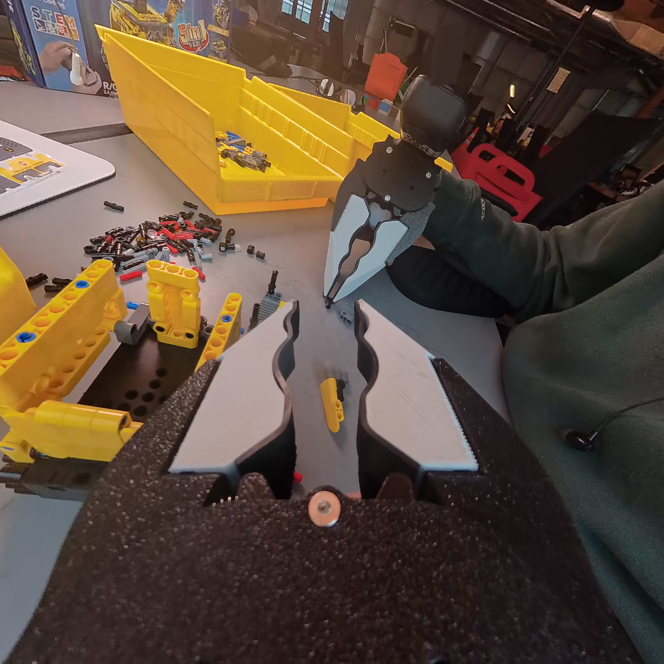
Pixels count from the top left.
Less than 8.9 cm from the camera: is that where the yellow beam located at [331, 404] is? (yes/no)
No
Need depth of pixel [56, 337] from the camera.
Approximately 0.114 m
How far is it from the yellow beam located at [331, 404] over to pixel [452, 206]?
Approximately 0.284 m
